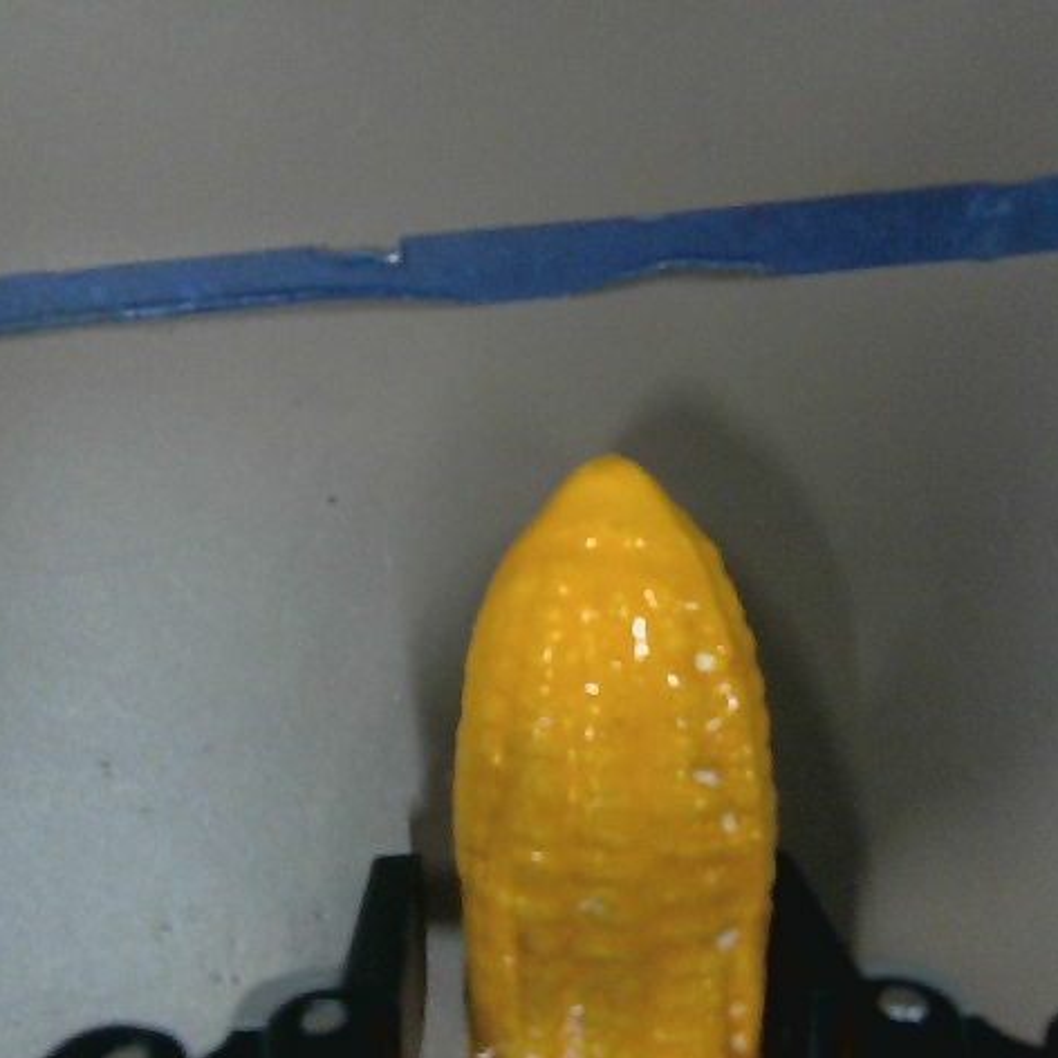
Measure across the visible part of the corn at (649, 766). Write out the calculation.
True size ≈ 3.6 cm
Edges: (456, 766), (769, 766)
Size in pixels = 769 − 456 = 313 px
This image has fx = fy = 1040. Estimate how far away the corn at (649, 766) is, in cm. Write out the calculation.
Distance = focal length × true size / size in pixels = 1040 × 3.6 / 313 = 12.0 cm
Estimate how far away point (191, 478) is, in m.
0.146
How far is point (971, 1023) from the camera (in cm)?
10.7
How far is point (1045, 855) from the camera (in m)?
0.152
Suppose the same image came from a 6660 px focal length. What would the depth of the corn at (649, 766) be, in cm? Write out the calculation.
Distance = focal length × true size / size in pixels = 6660 × 3.6 / 313 = 76.6 cm
